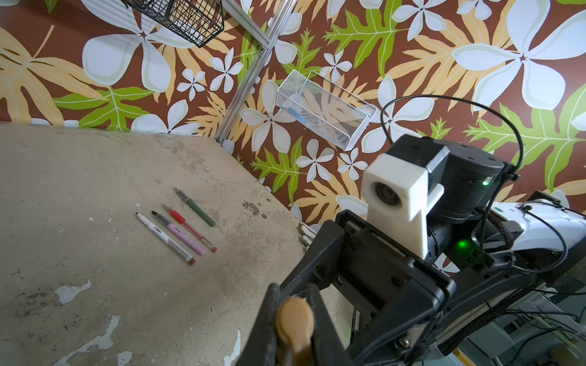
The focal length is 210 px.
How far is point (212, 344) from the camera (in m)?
0.285
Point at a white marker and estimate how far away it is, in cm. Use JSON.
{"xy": [163, 237], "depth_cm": 35.4}
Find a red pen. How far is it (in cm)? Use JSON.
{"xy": [174, 212], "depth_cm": 40.6}
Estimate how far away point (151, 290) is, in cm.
29.0
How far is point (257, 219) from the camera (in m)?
0.576
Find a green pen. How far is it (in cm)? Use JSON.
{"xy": [186, 199], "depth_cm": 45.9}
